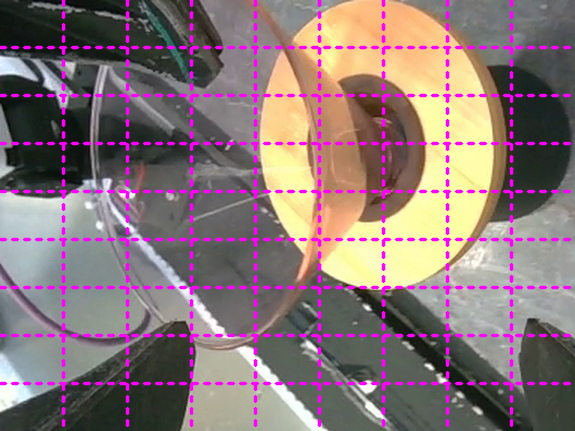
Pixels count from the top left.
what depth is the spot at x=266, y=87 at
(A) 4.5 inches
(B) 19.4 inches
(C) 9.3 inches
(C)
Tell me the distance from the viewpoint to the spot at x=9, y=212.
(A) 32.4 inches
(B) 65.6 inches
(A)
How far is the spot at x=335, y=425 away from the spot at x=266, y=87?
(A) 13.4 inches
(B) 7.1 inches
(A)
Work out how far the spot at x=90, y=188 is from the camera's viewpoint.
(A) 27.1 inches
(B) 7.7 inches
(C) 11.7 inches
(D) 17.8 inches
(A)
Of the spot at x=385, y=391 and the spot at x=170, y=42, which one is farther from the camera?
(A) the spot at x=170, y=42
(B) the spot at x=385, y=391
(B)
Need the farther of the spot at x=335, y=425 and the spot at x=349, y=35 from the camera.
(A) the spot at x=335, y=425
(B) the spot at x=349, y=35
(A)
